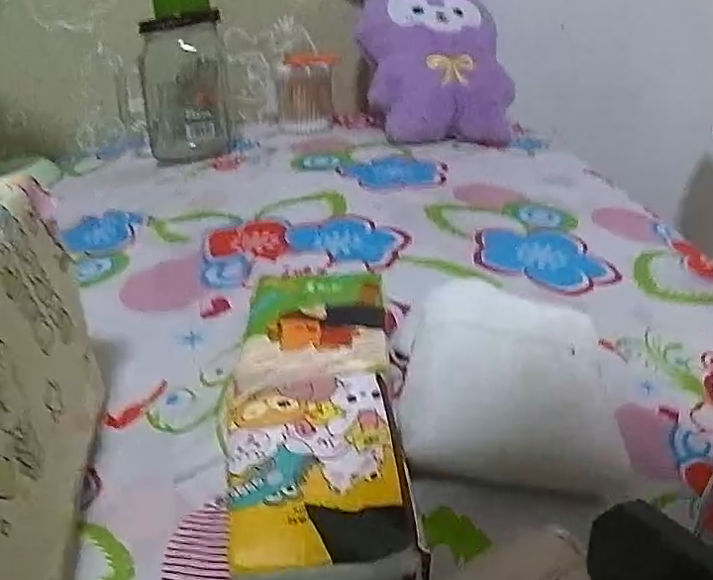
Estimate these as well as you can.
Prompt: Determine whether the spot at pixel [84, 365] is located at a distance greater than 10 centimetres from the camera.
Response: Yes.

Prompt: If I'm looking through this camera, how far away is the colourful tissue pack at [318, 437]? (in centimetres)
Response: 16.8

Prompt: Is it the case that the purple plush toy at [439, 56] lies farther from the camera than the spot at pixel [687, 265]?
Response: Yes.

Prompt: Does the folded white towel at [508, 389] fall at a range of less than 9 centimetres from the camera?
Response: No.

Prompt: Check whether the spot at pixel [23, 16] lies at a greater depth than the spot at pixel [695, 98].
Response: No.

Prompt: Work out how far the small jar at [307, 85] is from the camera's viewpoint. (in centimetres)
Response: 57.9

Prompt: please estimate depth for the spot at pixel [685, 233]
(in centimetres)
Response: 80.7

